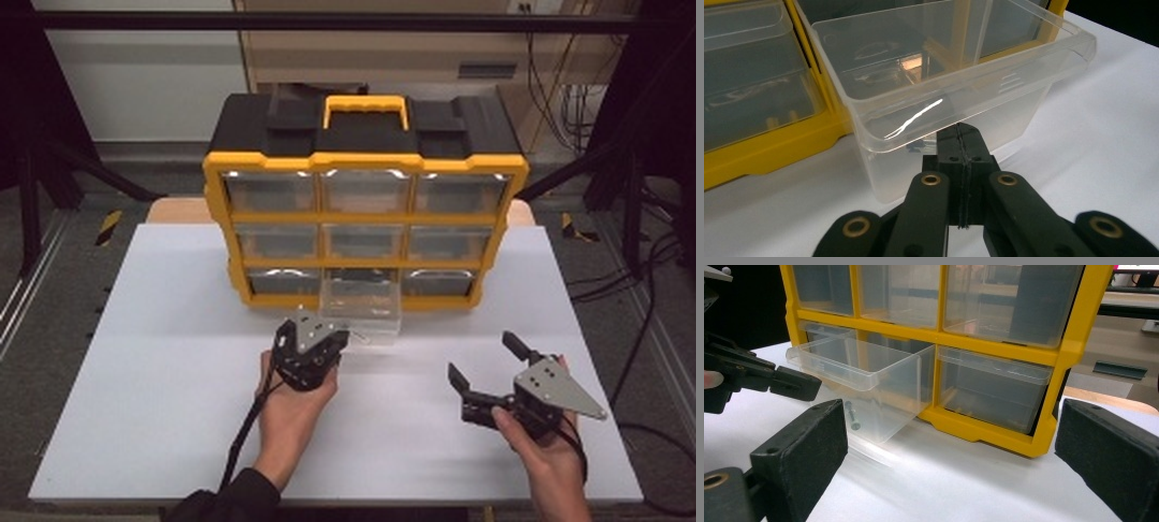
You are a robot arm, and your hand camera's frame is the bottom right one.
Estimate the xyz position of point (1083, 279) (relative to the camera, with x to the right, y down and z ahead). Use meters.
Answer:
(0.113, -0.085, 0.172)

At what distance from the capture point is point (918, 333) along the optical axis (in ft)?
0.858

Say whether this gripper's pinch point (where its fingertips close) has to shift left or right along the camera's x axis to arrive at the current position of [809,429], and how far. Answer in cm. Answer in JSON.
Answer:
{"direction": "left", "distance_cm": 4.6}

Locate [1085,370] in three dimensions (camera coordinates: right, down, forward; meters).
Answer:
(0.788, -0.116, 1.183)

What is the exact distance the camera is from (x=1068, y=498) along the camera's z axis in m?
0.209

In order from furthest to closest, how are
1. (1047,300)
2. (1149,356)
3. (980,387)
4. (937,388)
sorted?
1. (1149,356)
2. (937,388)
3. (980,387)
4. (1047,300)

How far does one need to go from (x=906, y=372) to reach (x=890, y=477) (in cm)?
10.3

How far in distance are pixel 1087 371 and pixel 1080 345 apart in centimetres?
120.5

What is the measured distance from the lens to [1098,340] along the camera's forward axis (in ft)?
3.596

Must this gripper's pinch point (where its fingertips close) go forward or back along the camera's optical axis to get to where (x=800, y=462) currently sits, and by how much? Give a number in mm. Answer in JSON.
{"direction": "back", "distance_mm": 47}

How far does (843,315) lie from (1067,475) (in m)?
0.328

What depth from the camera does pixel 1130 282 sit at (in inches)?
52.49

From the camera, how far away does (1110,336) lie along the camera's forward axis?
1.068 m

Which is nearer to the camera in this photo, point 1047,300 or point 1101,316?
point 1047,300

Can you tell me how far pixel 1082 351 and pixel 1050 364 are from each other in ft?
0.084

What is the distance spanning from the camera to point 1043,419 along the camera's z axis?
0.735ft

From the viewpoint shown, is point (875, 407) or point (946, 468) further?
point (946, 468)

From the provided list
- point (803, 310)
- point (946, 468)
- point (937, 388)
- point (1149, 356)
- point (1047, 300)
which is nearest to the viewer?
point (1047, 300)

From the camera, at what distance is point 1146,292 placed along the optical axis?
3.574 ft

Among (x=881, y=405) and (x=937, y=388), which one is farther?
(x=937, y=388)

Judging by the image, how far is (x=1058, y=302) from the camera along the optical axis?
0.193 metres

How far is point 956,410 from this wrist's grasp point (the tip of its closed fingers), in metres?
0.177

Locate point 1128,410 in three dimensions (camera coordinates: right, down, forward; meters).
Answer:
(0.297, 0.027, 0.348)

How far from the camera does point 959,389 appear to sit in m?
0.274

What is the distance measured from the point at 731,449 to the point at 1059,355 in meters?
0.341

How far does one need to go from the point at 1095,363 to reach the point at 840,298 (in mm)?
1252

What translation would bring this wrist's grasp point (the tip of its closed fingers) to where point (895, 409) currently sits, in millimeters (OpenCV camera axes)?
(-44, 9, 121)
